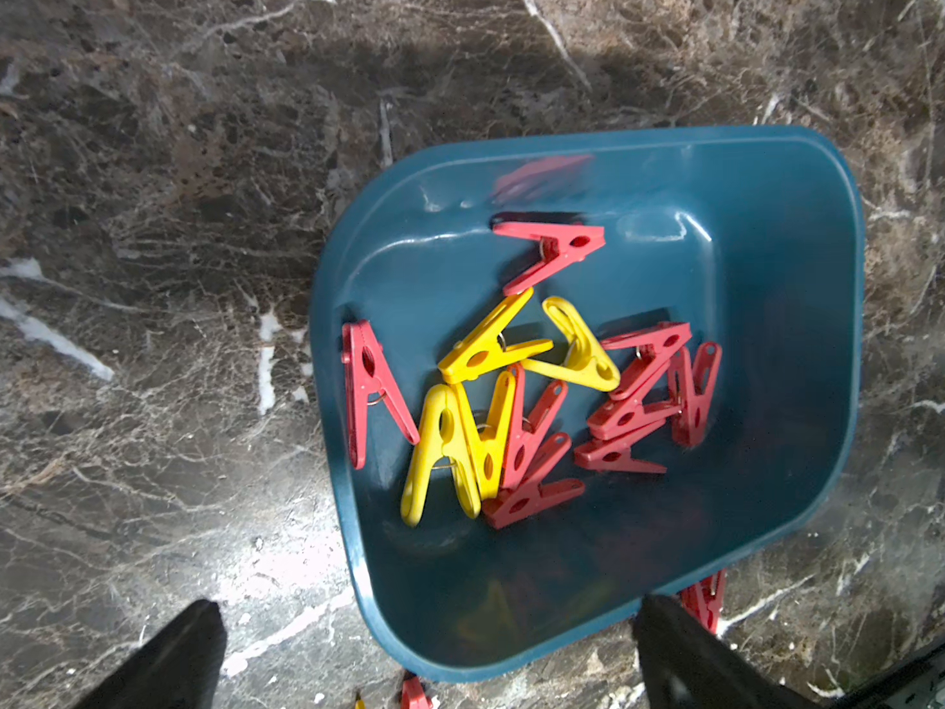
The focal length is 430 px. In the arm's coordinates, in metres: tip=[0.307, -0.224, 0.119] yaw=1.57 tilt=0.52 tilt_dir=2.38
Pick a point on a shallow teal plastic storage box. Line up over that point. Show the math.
Shallow teal plastic storage box: at (787, 140)
Going straight down, the gripper lands at: (338, 469)
Offset right in the picture ≈ 0.168 m
Offset up in the picture ≈ 0.127 m
Picture right, in the arm's axes = (cos(yaw), sin(yaw)) = (cos(1.57), sin(1.57)) = (0.001, 1.000)
Picture up, in the arm's axes = (-sin(yaw), cos(yaw)) = (-1.000, 0.001)
Move = offset right × picture right + offset up × picture up = 0.168 × (0.001, 1.000) + 0.127 × (-1.000, 0.001) = (-0.127, 0.168) m
Goal = tip + move = (0.307, -0.224) + (-0.127, 0.168) = (0.180, -0.056) m
Length of the move = √((-0.127)² + 0.168²) = 0.211 m
Lined up already (within 0.02 m)? 0.211 ≥ 0.02, so no
